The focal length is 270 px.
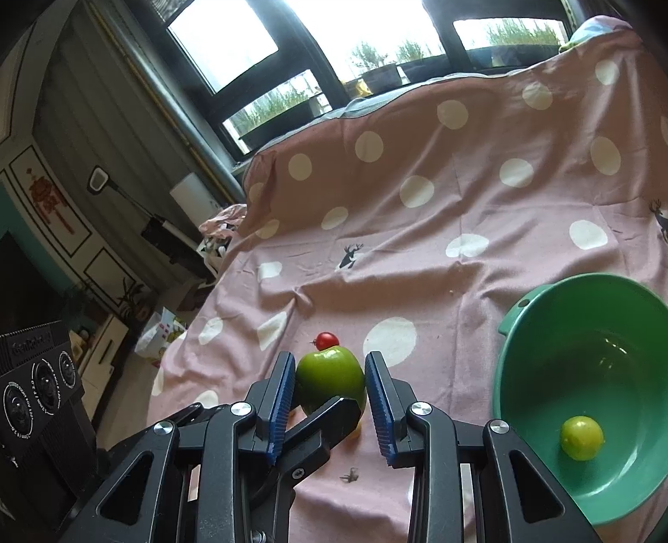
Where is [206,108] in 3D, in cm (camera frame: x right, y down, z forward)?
(-67.1, -88.8, 112.0)

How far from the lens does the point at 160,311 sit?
3.348 feet

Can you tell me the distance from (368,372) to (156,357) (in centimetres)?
115.3

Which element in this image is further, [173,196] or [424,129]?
[173,196]

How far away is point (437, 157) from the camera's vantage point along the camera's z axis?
0.458 meters

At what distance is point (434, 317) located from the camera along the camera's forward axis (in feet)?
0.987

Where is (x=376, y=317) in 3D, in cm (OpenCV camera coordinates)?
(5.7, 6.1, 34.8)

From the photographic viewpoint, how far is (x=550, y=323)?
180 millimetres

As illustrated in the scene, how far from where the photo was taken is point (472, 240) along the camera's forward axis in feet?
1.165

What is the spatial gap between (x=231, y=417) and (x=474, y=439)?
0.251 feet

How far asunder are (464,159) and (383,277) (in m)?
0.297

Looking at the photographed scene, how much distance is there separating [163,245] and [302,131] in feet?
3.519

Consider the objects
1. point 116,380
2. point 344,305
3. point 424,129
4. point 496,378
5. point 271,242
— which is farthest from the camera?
point 116,380

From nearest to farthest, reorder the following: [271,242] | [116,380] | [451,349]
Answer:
[451,349], [271,242], [116,380]

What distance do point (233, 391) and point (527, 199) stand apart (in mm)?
569

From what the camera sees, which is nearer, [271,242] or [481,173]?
[481,173]

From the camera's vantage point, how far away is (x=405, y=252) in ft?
1.303

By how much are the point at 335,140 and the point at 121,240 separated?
2007 mm

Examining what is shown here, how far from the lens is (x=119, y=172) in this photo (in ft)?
3.881

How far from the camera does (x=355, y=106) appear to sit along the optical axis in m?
0.587

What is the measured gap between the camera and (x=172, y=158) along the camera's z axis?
1.108 metres

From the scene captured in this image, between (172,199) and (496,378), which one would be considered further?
(172,199)

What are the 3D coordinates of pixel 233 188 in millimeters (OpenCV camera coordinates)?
(-492, -416, 1204)
